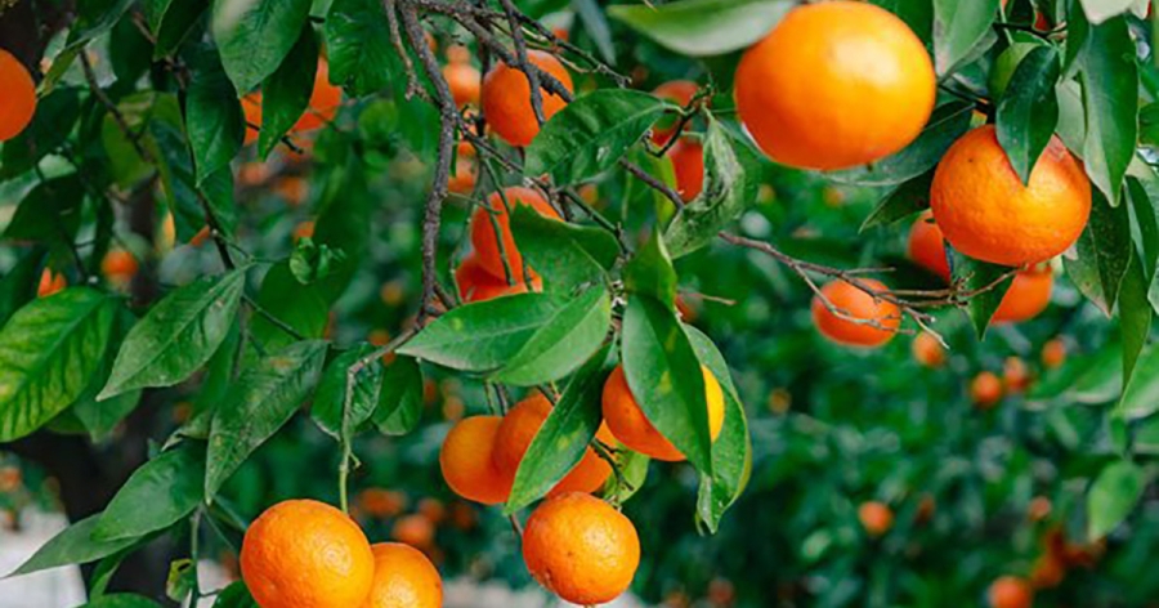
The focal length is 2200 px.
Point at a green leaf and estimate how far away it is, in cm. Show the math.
Position in the image: (1109, 104)
Opposite edges: (1110, 19), (1111, 205)
Span in pixels = sqrt((1111 - 1110)^2 + (205 - 19)^2) = 186 px
Real span: about 7.6 cm
Depth = focal length * real span / span in pixels = 2200 * 7.6 / 186 = 89.9 cm
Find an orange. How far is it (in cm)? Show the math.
Position in the image: (1007, 202)
Opposite edges: (931, 187), (1088, 215)
Span in pixels = sqrt((1088 - 931)^2 + (215 - 187)^2) = 159 px
Real span: about 6.7 cm
Depth = focal length * real span / span in pixels = 2200 * 6.7 / 159 = 92.7 cm
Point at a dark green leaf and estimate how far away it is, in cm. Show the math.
Position in the image: (260, 406)
Opposite edges: (205, 495), (314, 340)
Span in pixels = sqrt((314 - 205)^2 + (495 - 340)^2) = 189 px
Real span: about 9.0 cm
Depth = focal length * real span / span in pixels = 2200 * 9.0 / 189 = 104.8 cm
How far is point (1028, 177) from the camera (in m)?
0.906
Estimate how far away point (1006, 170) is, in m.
0.915
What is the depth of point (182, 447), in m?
1.091
